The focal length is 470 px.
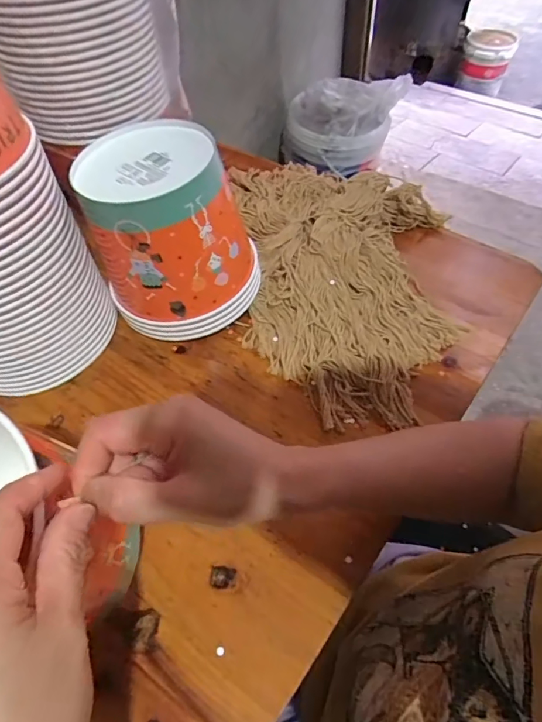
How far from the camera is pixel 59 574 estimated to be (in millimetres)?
199

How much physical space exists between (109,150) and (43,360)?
0.716ft

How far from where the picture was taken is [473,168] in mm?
2027

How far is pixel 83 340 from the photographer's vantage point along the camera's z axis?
0.486 metres

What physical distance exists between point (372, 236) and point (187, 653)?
0.435 meters

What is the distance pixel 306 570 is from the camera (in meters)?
0.363

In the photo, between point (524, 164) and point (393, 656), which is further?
point (524, 164)

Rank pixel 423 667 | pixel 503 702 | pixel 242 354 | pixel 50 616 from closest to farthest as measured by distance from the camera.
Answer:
pixel 50 616
pixel 503 702
pixel 423 667
pixel 242 354

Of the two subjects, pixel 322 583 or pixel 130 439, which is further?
pixel 322 583

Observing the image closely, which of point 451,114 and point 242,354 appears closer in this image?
point 242,354

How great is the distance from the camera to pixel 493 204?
171.8 centimetres

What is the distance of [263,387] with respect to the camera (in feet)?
1.512

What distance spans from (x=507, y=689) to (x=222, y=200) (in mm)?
393

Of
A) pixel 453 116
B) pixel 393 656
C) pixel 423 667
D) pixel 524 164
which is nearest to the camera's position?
pixel 423 667

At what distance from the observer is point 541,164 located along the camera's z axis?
2.135 m

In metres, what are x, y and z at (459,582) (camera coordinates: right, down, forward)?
(0.133, 0.156, 0.331)

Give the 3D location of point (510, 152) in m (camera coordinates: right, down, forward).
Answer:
(1.132, -0.985, 2.176)

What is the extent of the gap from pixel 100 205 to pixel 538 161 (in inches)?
93.73

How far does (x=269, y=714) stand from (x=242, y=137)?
157.7 centimetres

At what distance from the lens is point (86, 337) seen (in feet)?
1.593

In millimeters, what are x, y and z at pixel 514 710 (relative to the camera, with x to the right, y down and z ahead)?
(114, 164, 221)

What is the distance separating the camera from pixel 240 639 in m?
0.341

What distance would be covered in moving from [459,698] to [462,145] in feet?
8.024
